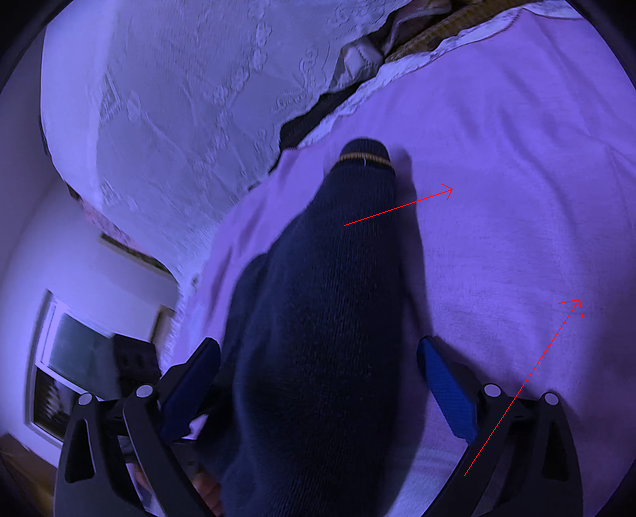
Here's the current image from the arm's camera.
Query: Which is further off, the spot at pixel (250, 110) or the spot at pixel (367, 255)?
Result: the spot at pixel (250, 110)
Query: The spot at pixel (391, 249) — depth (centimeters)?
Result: ~11.5 cm
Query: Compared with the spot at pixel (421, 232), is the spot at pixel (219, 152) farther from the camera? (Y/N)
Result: Y
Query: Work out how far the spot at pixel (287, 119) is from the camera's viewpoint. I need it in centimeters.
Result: ~41.9 cm
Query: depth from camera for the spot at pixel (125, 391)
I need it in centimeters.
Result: ~14.1 cm
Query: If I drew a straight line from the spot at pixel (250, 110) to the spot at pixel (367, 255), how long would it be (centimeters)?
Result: ~46.6 cm
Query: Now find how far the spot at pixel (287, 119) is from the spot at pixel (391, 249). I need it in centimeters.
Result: ~43.2 cm
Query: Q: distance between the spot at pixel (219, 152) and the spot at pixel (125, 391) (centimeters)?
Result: ~54.5 cm
